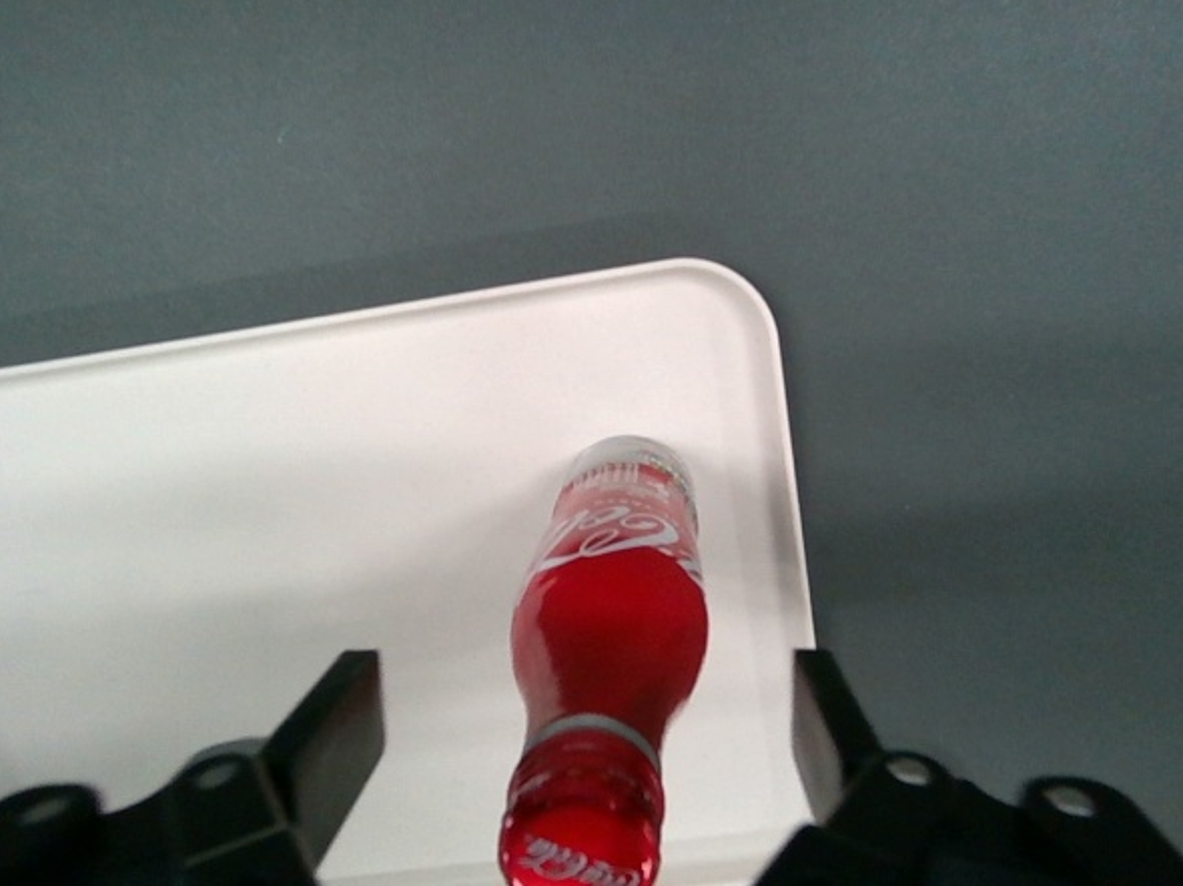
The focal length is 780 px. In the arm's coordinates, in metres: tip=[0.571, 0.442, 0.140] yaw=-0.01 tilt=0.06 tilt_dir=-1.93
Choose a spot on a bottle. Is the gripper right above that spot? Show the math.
Bottle: pixel (610, 614)
Where the gripper would land: (579, 662)
Offset right in the image ≈ 0.005 m
Offset up in the image ≈ 0.001 m
Image right, in the arm's axes = (cos(yaw), sin(yaw)) = (cos(-0.01), sin(-0.01)) = (1.000, -0.010)
Image up, in the arm's axes = (-sin(yaw), cos(yaw)) = (0.010, 1.000)
Move = offset right × image right + offset up × image up = 0.005 × (1.000, -0.010) + 0.001 × (0.010, 1.000) = (0.005, 0.001) m
New position = tip + move = (0.571, 0.442) + (0.005, 0.001) = (0.576, 0.443) m
Distance to move = √(0.005² + 0.001²) = 0.005 m
Lined up (within 0.02 m)? 0.005 < 0.02, so yes
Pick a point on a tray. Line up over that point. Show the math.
Tray: pixel (213, 514)
Where the gripper would land: (579, 662)
Offset right in the image ≈ -0.163 m
Offset up in the image ≈ -0.017 m, ignoring height (the point only appears above the landing spot because of the viewpoint)
Image right, in the arm's axes = (cos(yaw), sin(yaw)) = (cos(-0.01), sin(-0.01)) = (1.000, -0.010)
Image up, in the arm's axes = (-sin(yaw), cos(yaw)) = (0.010, 1.000)
Move = offset right × image right + offset up × image up = -0.163 × (1.000, -0.010) + (-0.017) × (0.010, 1.000) = (-0.163, -0.015) m
New position = tip + move = (0.571, 0.442) + (-0.163, -0.015) = (0.408, 0.427) m
Distance to move = √((-0.163)² + (-0.015)²) = 0.164 m
Already lined up (within 0.02 m)? 0.164 ≥ 0.02, so no
